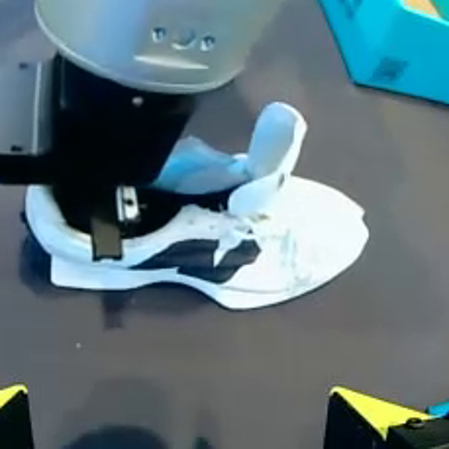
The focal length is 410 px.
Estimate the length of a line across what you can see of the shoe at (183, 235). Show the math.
Physical size: about 25.8 cm
Endpoints: (51, 280), (328, 186)
Size in pixels = sqrt((328 - 51)^2 + (280 - 186)^2) = 293 px
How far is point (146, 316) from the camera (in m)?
0.348
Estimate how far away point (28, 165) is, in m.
0.191
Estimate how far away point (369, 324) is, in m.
0.366
